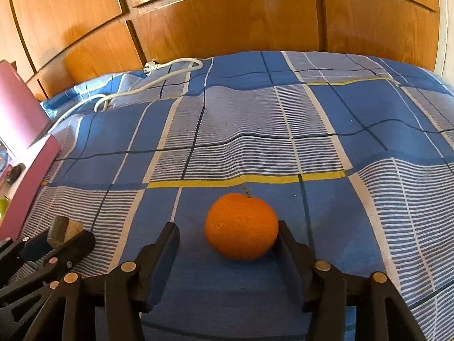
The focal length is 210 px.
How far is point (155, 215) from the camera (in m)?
0.15
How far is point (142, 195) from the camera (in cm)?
16.4
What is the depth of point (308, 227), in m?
0.12
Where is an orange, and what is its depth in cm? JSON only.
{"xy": [241, 225], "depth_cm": 9.7}
